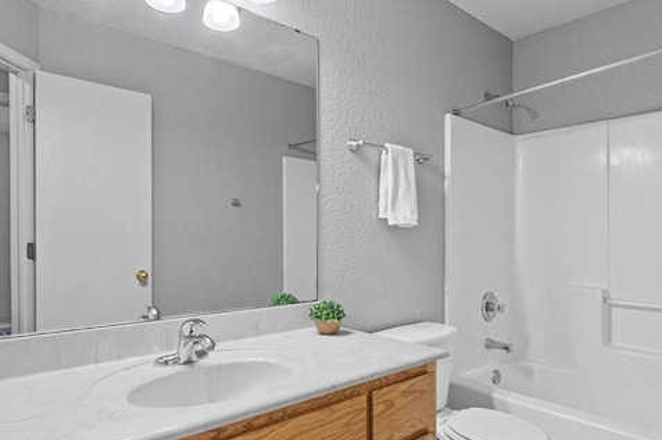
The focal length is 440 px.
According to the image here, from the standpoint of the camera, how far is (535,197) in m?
2.78

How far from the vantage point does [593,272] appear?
8.27 ft

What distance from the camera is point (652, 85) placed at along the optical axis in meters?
2.43

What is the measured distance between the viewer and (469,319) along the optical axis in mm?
2389

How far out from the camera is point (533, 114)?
2870mm

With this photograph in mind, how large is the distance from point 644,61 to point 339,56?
1813mm

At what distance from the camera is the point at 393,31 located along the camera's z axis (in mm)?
2093

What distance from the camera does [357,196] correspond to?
1865 millimetres

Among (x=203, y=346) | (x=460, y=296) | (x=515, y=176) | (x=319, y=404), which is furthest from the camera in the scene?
(x=515, y=176)

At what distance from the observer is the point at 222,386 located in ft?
3.90

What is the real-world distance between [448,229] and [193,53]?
1.50 metres

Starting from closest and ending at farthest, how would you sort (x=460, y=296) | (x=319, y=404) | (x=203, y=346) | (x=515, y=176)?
(x=319, y=404), (x=203, y=346), (x=460, y=296), (x=515, y=176)

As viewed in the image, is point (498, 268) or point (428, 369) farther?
point (498, 268)

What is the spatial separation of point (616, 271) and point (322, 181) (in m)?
1.82

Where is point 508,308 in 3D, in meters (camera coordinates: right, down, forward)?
(1.13, 0.57, 2.77)

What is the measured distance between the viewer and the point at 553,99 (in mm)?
2789

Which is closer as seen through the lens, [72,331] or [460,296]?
[72,331]

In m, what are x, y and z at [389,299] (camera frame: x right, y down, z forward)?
(0.26, 0.36, 1.98)

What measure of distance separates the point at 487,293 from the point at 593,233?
2.24ft

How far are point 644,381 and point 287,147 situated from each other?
221 cm

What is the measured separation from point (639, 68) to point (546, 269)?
1.22 m

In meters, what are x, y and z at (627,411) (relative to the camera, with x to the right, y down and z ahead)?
(1.57, 1.02, 2.30)

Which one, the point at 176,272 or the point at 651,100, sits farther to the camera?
the point at 651,100
